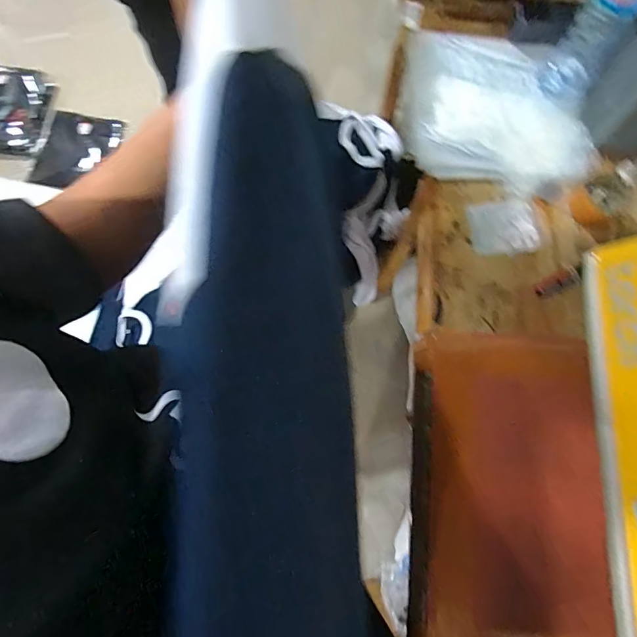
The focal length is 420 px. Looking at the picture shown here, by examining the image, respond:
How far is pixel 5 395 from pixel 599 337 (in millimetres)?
343

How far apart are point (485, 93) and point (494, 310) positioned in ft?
1.376

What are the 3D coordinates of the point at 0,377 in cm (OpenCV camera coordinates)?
(-13.8, 2.6, 18.2)

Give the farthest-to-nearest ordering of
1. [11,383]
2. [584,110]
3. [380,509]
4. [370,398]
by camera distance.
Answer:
[370,398]
[380,509]
[584,110]
[11,383]

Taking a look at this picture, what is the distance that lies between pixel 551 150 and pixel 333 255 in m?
0.546

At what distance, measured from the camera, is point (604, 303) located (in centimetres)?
28.5

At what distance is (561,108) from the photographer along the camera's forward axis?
0.785m

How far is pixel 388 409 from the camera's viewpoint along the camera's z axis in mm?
1445

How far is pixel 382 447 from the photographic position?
1410mm

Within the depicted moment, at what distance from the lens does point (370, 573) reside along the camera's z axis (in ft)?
3.346

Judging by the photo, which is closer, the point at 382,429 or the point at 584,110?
the point at 584,110

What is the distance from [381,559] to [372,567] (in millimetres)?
35

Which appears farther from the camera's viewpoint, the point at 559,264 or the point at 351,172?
the point at 351,172

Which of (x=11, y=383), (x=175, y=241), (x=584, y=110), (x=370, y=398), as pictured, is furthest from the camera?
(x=370, y=398)

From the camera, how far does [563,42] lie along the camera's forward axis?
71.6 cm

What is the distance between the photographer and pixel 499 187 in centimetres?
75.2

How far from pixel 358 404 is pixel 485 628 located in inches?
40.01

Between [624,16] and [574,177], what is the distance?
231mm

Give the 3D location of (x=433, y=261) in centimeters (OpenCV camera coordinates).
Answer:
(19.9, -9.9, 73.1)

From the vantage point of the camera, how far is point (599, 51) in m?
0.681

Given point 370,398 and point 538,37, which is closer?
point 538,37

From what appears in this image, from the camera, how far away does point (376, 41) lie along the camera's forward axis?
6.341ft

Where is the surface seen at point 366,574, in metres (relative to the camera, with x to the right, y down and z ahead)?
(0.116, 0.624, 1.023)
